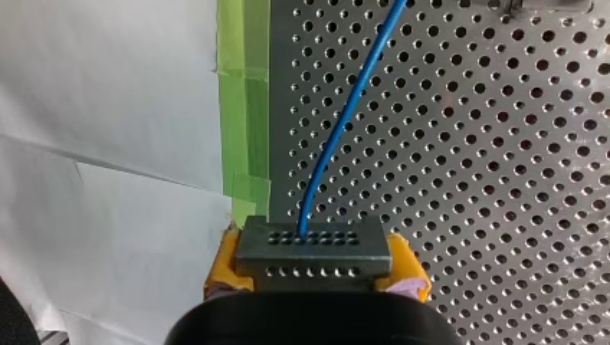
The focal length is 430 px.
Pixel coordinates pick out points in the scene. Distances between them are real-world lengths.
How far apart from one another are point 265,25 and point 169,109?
13.2cm

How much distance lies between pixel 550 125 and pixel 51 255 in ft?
1.92

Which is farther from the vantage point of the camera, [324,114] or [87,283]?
[87,283]

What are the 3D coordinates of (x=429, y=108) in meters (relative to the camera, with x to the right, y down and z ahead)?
(0.099, -0.062, 0.351)

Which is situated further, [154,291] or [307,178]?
[154,291]

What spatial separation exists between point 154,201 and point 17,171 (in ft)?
0.66

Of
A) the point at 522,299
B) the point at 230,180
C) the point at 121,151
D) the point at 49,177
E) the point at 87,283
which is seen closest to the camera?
the point at 522,299

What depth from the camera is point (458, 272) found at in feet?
1.27

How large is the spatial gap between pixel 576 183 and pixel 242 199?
28.9 cm

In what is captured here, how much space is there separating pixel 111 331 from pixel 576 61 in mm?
606

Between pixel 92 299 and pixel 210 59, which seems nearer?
pixel 210 59

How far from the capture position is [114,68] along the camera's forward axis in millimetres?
436

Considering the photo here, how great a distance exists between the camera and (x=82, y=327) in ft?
2.01

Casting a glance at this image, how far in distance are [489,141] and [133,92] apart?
33.8cm

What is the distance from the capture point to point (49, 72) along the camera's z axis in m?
0.47

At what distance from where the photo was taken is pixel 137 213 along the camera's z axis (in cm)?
48.8

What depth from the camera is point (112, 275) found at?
21.33 inches

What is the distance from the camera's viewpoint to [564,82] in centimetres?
31.6

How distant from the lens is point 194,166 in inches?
17.27

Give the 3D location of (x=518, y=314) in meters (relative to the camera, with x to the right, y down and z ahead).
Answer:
(0.186, 0.114, 0.382)

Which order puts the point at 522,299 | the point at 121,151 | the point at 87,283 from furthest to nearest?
the point at 87,283 → the point at 121,151 → the point at 522,299

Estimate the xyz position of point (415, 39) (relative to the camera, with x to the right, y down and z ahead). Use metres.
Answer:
(0.084, -0.113, 0.338)

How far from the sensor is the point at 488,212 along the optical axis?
36.6 cm
